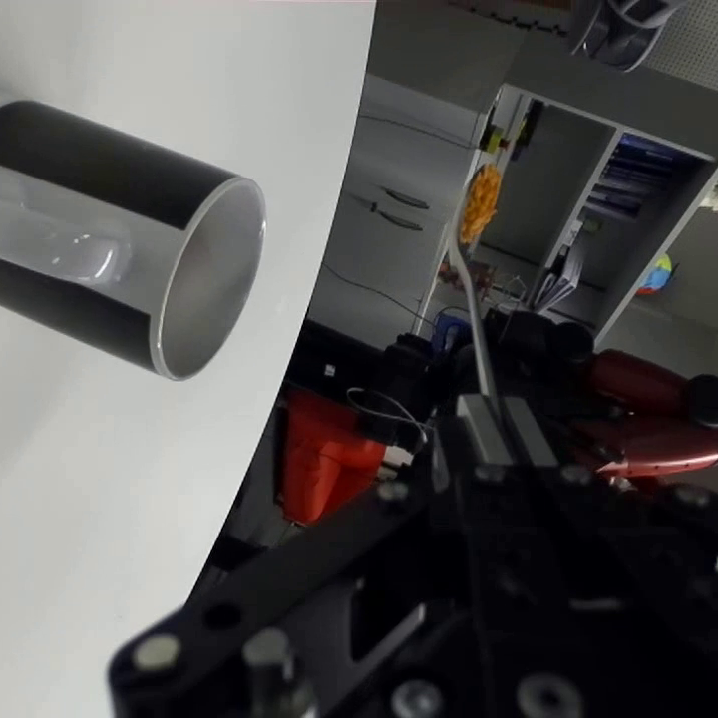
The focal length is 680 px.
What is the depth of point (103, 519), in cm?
51.2
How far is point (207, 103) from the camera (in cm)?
42.3
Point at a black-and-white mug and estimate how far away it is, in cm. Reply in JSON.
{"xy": [96, 230], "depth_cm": 21.7}
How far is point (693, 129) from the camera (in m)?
2.195
